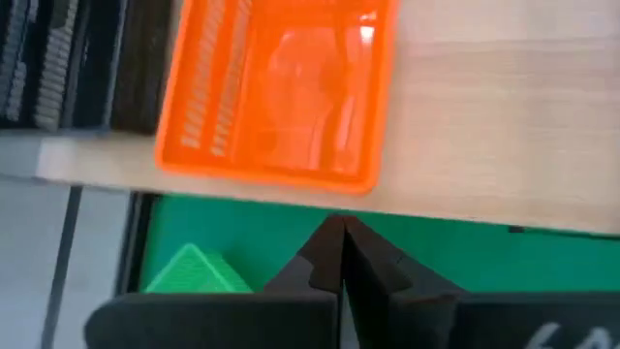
> What's the range from the camera to the spot at (x=531, y=215) (mm)?
168 millimeters
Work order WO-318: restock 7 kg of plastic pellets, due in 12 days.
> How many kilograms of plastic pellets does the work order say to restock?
The work order says to restock 7 kg of plastic pellets.
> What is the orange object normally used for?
Holding or sorting small items
> Find which of the spot at (x=55, y=47) and the spot at (x=235, y=239) lies farther from the camera.
the spot at (x=235, y=239)
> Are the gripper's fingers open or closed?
The gripper's fingers look closed.
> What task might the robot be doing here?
Possibly moving or sorting items, but it's unclear
> From the camera, how far is the orange-red basket near (x=281, y=92) (mm)?
212 millimeters
